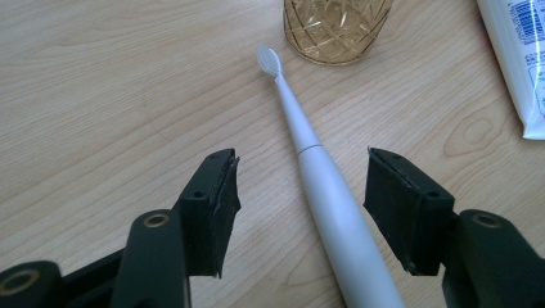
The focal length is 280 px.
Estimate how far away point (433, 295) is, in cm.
14.5
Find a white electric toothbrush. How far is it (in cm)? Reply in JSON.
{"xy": [364, 279], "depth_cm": 12.7}
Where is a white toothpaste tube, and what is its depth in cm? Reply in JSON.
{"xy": [513, 17], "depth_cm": 19.2}
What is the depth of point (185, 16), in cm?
22.3
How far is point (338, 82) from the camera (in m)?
0.198
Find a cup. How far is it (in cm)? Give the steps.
Position in the image: (332, 27)
Edge pixels: (285, 32), (378, 32)
Apparent size = 378 - 285 = 93 px
Real size ~ 6.3 cm
Distance = focal length * real size / apparent size = 280 * 6.3 / 93 = 19.0 cm
